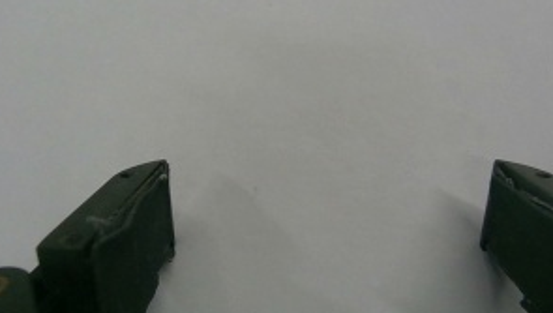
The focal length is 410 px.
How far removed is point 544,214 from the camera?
68 millimetres

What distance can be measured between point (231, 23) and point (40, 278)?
0.104 m

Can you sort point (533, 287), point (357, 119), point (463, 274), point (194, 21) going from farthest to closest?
point (194, 21) > point (357, 119) > point (463, 274) > point (533, 287)

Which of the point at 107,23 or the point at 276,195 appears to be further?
the point at 107,23

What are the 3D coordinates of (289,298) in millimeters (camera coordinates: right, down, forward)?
(3, 34, 97)

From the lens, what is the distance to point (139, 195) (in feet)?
0.247

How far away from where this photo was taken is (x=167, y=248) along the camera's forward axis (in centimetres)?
9.5

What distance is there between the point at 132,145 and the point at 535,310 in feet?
0.346

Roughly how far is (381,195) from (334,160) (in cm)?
1.6

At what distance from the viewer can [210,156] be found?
0.381 feet

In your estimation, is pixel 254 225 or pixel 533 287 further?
pixel 254 225

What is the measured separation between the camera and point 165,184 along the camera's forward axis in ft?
0.281

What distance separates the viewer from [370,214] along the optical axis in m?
0.106

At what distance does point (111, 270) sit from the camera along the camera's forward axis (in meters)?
0.064

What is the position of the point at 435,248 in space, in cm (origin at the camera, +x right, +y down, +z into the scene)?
(4.0, 2.3, 10.1)

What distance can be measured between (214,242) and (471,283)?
64 mm

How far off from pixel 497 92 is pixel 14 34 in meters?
0.161

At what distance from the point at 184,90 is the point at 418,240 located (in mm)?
81

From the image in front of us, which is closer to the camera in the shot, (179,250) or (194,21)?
(179,250)

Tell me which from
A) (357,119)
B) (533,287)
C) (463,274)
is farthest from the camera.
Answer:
(357,119)

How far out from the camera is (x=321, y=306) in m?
0.096

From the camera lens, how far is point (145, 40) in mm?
139

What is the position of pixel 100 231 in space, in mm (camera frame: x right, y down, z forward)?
(-27, 11, 63)
